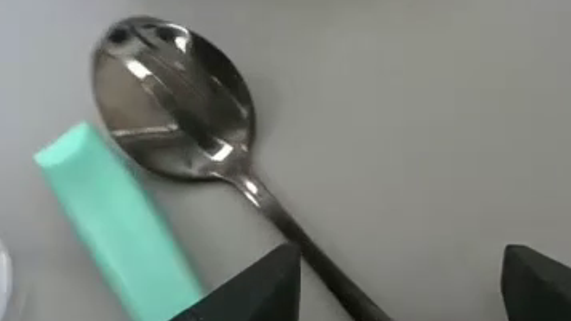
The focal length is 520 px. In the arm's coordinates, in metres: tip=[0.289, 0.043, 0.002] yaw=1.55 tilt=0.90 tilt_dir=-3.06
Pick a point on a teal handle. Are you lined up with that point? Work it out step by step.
Teal handle: at (122, 229)
Where the gripper would land if lowered straight down: (406, 282)
Offset right in the image ≈ -0.066 m
Offset up in the image ≈ 0.012 m
Image right, in the arm's axes = (cos(yaw), sin(yaw)) = (cos(1.55), sin(1.55)) = (0.021, 1.000)
Image up, in the arm's axes = (-sin(yaw), cos(yaw)) = (-1.000, 0.021)
Move = offset right * image right + offset up * image up = -0.066 * (0.021, 1.000) + 0.012 * (-1.000, 0.021) = (-0.013, -0.066) m
Target = tip + move = (0.289, 0.043) + (-0.013, -0.066) = (0.276, -0.023) m
Length of the move = sqrt((-0.013)^2 + (-0.066)^2) = 0.067 m
Lined up (within 0.02 m)? 0.067 >= 0.02, so no
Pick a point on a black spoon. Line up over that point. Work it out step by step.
Black spoon: at (186, 123)
Where the gripper would land if lowered straight down: (406, 282)
Offset right in the image ≈ -0.056 m
Offset up in the image ≈ 0.043 m
Image right, in the arm's axes = (cos(yaw), sin(yaw)) = (cos(1.55), sin(1.55)) = (0.021, 1.000)
Image up, in the arm's axes = (-sin(yaw), cos(yaw)) = (-1.000, 0.021)
Move = offset right * image right + offset up * image up = -0.056 * (0.021, 1.000) + 0.043 * (-1.000, 0.021) = (-0.044, -0.055) m
Target = tip + move = (0.289, 0.043) + (-0.044, -0.055) = (0.245, -0.012) m
Length of the move = sqrt((-0.044)^2 + (-0.055)^2) = 0.070 m
Lined up before the move (within 0.02 m)? 0.070 >= 0.02, so no
